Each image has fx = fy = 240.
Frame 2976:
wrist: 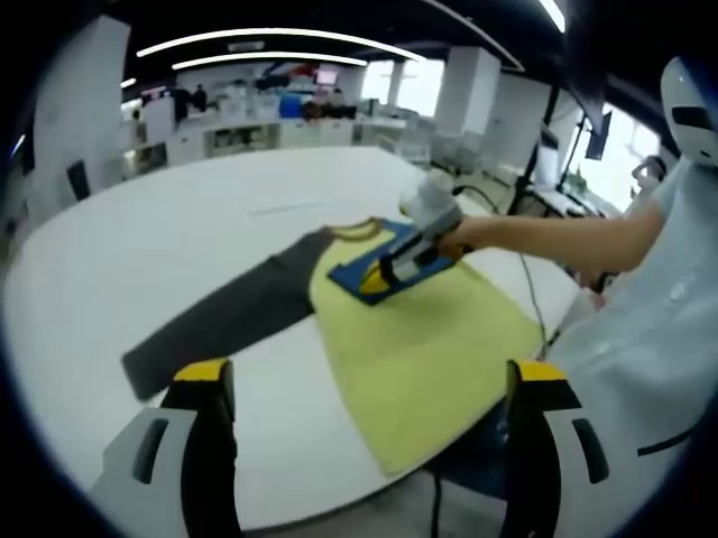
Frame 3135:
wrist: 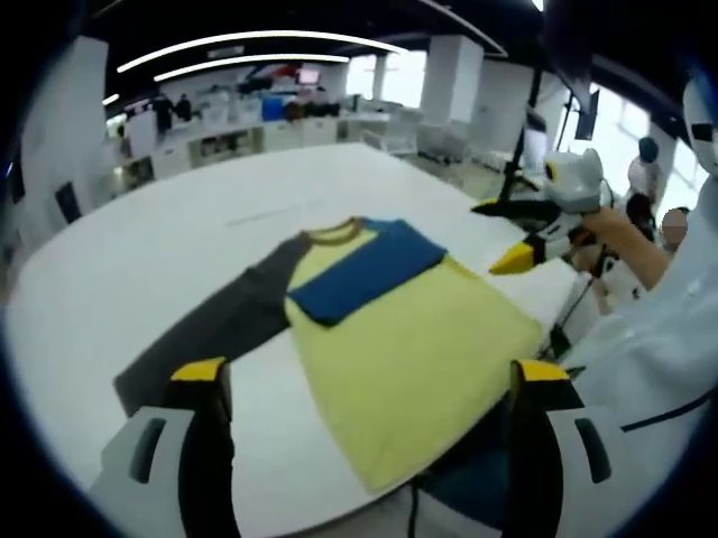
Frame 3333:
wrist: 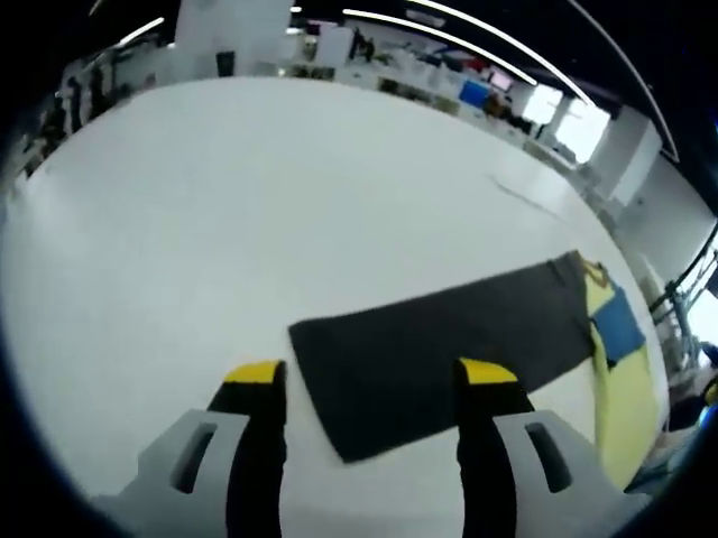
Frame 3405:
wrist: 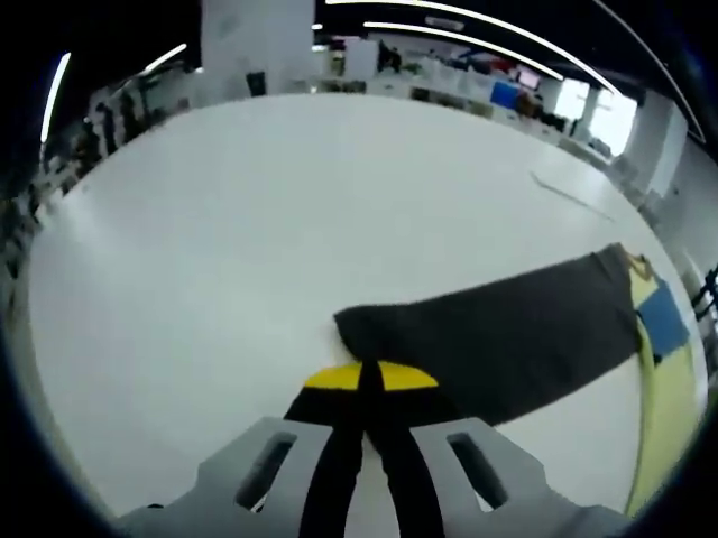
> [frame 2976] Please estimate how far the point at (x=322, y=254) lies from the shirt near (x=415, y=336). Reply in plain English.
22.0 centimetres
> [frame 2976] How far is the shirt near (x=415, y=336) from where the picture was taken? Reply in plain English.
The shirt near (x=415, y=336) sits about 32.4 centimetres away.
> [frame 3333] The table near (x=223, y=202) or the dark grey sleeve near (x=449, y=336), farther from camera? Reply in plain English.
The table is further.
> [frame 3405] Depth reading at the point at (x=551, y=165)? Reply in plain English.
Looks like 45.2 centimetres.
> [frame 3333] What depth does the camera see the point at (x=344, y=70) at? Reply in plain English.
The point at (x=344, y=70) sits about 157.0 centimetres away.
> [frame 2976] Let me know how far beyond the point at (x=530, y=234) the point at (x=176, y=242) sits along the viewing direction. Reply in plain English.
I'd say 12.2 centimetres.
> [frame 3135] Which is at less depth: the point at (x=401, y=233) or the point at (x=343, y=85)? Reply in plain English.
It looks like the point at (x=401, y=233) is nearer.
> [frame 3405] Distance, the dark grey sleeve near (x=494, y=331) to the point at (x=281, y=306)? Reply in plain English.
13.7 centimetres
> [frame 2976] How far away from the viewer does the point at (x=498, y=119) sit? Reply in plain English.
The camera is 368.7 centimetres from the point at (x=498, y=119).
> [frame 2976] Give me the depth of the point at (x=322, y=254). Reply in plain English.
Close to 43.1 centimetres.
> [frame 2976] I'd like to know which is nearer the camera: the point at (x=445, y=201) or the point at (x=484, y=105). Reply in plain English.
I'd say the point at (x=445, y=201).
